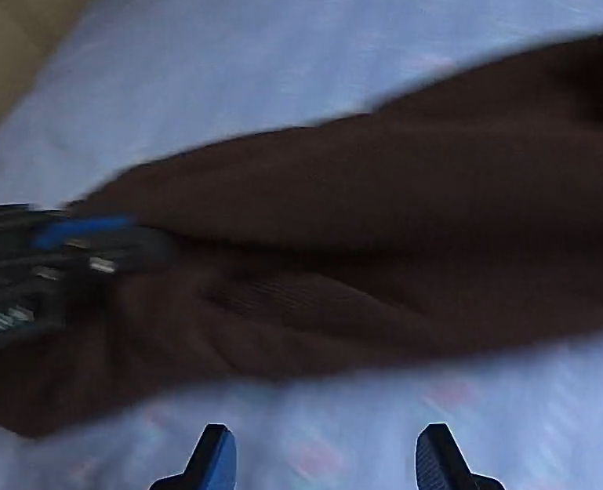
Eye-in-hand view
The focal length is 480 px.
Query: I'm wondering how far the spot at column 596, row 411 is from the spot at column 578, row 363.
A: 0.012 m
B: 0.024 m
Result: B: 0.024 m
Query: Estimate how far from the lens the spot at column 502, row 344 is.
A: 2.015 m
B: 0.191 m
C: 0.418 m
D: 0.918 m
Result: B: 0.191 m
Query: How do the spot at column 390, row 416 and the spot at column 3, row 459 compare, which is closer to the camera?
A: the spot at column 390, row 416
B: the spot at column 3, row 459
Result: A: the spot at column 390, row 416
Query: Does the spot at column 333, row 309 fall at a range of less than 0.1 m from the camera?
A: No
B: Yes
Result: A: No
Query: How far into the scene is the spot at column 578, row 363, counting from the camera?
A: 0.188 m
B: 0.132 m
Result: A: 0.188 m
Query: What is the distance between the camera and the spot at column 200, row 194?
A: 0.333 m
B: 0.216 m
C: 0.792 m
D: 0.513 m
Result: B: 0.216 m
Query: The spot at column 333, row 309 is how far from the spot at column 502, row 344?
A: 0.146 m
B: 0.076 m
C: 0.040 m
D: 0.021 m
Result: B: 0.076 m
Query: From the spot at column 390, row 416, how far is the spot at column 3, row 459?
A: 0.312 m
B: 0.196 m
Result: A: 0.312 m
